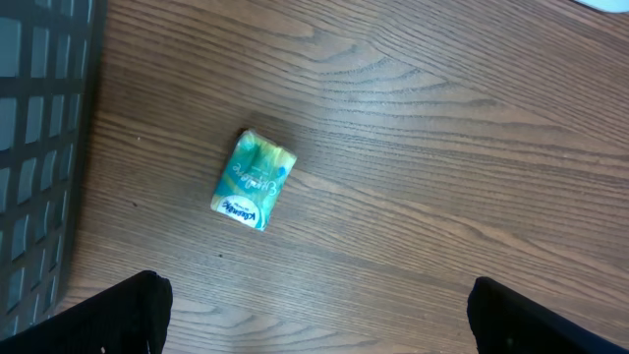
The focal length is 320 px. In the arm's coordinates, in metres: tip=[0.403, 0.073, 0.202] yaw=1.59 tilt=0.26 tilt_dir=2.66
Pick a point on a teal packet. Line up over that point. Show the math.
Teal packet: at (260, 162)
Spot straight below the gripper: (288, 169)
Offset right in the image: about -0.022 m
Offset up in the image: about 0.006 m
Image right, in the arm's axes = (cos(yaw), sin(yaw)) = (cos(1.59), sin(1.59)) = (-0.019, 1.000)
Image up, in the arm's axes = (-sin(yaw), cos(yaw)) = (-1.000, -0.019)
Move = offset right * image right + offset up * image up = -0.022 * (-0.019, 1.000) + 0.006 * (-1.000, -0.019) = (-0.006, -0.022) m
Goal = tip + move = (0.403, 0.073) + (-0.006, -0.022) = (0.397, 0.051) m
Length of the move = sqrt((-0.006)^2 + (-0.022)^2) = 0.023 m
Lined up before the move (within 0.02 m)? 0.023 >= 0.02, so no
